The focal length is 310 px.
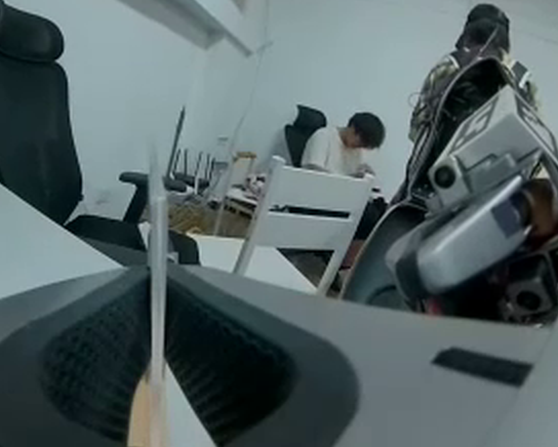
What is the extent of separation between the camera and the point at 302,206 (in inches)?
33.56

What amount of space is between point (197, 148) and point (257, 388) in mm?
2233

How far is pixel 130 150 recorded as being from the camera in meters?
1.435

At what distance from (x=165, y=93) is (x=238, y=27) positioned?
797 mm

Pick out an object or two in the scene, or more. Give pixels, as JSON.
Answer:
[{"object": "holder", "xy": [152, 445]}, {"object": "card", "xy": [158, 242]}]

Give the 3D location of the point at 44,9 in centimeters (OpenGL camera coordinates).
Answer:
(-70.3, 65.7, -61.3)

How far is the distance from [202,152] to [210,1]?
1139mm

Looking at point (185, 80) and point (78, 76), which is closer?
point (78, 76)

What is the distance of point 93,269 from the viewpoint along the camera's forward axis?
0.300m

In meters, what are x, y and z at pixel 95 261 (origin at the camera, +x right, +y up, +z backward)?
(-0.197, -0.053, -0.313)

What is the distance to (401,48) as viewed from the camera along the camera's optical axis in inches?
88.78

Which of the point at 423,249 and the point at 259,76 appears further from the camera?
the point at 259,76

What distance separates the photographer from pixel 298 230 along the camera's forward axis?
887 mm

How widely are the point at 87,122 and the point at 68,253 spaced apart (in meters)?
1.013

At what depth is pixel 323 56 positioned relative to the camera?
2326 mm

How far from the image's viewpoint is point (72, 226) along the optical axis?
90.0 cm

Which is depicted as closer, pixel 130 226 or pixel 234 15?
pixel 130 226

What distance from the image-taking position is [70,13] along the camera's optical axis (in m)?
0.722
